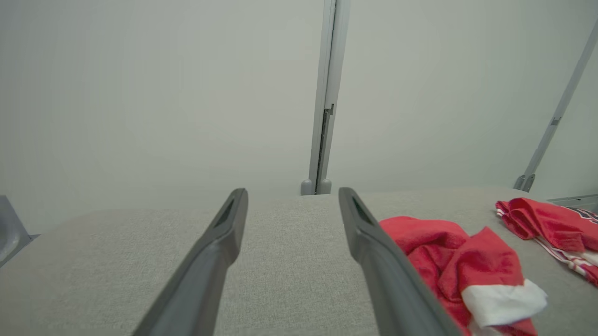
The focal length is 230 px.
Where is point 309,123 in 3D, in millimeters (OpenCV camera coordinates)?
(36, -170, 712)

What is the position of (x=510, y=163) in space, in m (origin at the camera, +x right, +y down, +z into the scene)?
(0.922, -0.067, 0.952)

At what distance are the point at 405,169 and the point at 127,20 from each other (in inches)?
36.89

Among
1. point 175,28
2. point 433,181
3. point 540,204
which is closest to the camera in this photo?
point 540,204

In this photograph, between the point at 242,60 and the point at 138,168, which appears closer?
the point at 242,60

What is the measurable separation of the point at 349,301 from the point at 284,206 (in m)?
0.213

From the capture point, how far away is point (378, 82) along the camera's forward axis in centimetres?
69.3

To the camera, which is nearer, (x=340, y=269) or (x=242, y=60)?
(x=340, y=269)

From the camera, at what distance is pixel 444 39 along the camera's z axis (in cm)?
67.1

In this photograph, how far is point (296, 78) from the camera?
64.6 cm

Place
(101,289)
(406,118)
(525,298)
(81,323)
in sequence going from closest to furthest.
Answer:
(525,298), (81,323), (101,289), (406,118)

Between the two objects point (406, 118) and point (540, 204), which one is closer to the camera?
point (540, 204)

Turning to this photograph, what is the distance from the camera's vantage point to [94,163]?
63.9 centimetres

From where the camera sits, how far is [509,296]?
169 millimetres

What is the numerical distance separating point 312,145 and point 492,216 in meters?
0.492

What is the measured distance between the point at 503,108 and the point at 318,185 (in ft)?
2.466

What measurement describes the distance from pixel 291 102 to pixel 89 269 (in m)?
0.576

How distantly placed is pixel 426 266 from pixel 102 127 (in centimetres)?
79.2

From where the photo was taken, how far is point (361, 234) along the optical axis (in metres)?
0.077

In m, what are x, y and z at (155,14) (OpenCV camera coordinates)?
(-0.335, -0.388, 0.518)

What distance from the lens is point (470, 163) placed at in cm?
90.9

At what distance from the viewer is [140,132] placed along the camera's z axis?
627 mm

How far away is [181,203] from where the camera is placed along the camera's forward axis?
0.745 metres
